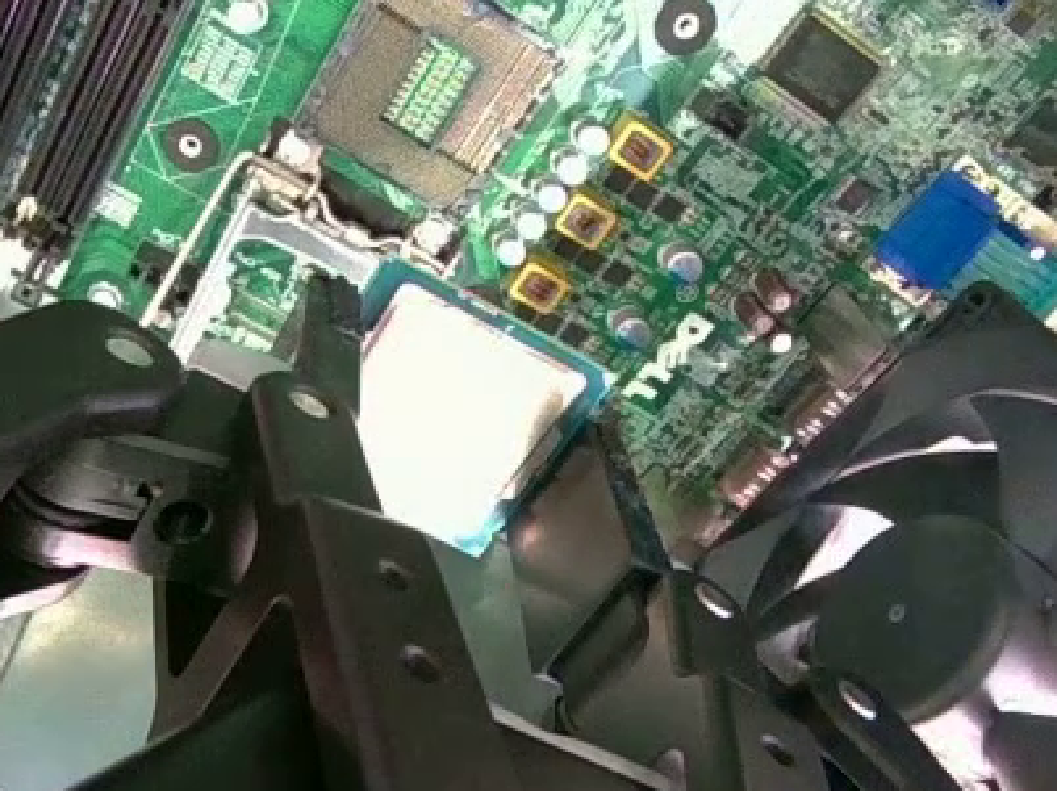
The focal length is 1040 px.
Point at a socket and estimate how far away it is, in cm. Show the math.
Location: (445, 69)
Endpoints: (351, 34), (512, 138)
Apparent size = √((512 − 351)² + (138 − 34)²) = 192 px
Actual size ≈ 4.0 cm
Distance = focal length × actual size ÷ apparent size = 1040 × 4.0 ÷ 192 = 21.7 cm
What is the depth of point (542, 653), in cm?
13.6
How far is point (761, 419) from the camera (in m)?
0.263
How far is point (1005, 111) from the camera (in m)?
0.219
